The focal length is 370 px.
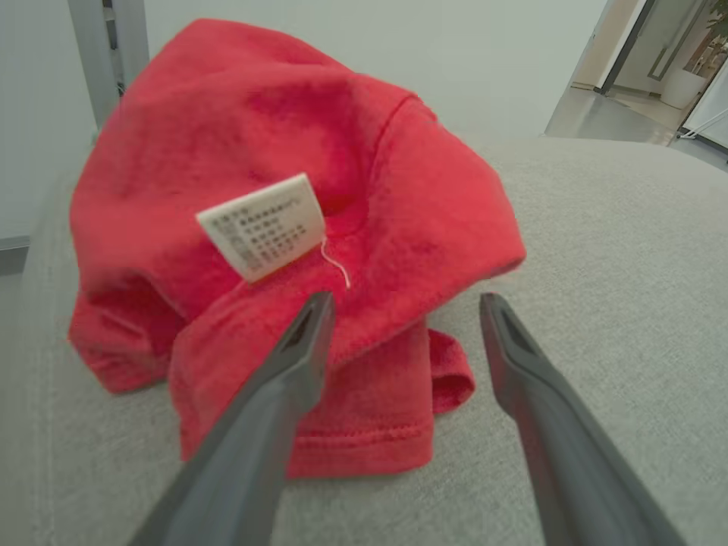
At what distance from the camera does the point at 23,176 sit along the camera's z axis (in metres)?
0.520

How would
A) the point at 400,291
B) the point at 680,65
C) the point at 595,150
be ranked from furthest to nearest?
the point at 680,65 > the point at 595,150 > the point at 400,291

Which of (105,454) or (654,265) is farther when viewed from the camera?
(654,265)

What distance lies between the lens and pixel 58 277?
0.215 metres

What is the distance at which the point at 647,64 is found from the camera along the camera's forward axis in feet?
11.110

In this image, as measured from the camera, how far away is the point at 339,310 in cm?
11.1

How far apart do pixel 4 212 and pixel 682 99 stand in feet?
16.916

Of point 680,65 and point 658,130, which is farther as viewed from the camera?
point 680,65

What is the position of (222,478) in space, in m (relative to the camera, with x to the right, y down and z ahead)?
(-0.022, 0.032, 0.060)

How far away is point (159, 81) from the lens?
0.129m

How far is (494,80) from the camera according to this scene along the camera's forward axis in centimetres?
79.4

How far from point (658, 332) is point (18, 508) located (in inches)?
13.36

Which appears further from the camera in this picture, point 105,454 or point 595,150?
point 595,150

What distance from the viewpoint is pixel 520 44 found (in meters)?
0.764

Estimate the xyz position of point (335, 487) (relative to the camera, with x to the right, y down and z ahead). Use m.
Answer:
(-0.010, 0.076, 0.131)

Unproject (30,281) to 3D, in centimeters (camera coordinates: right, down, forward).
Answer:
(-19.9, 0.5, 23.0)

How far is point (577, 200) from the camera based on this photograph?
34.6cm

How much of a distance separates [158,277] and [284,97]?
0.216 ft

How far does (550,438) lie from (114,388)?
161mm

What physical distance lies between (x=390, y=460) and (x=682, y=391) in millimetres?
183

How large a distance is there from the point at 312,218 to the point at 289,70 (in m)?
0.051

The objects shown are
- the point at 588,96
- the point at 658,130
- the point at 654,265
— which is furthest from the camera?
the point at 588,96

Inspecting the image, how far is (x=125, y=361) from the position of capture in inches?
5.76
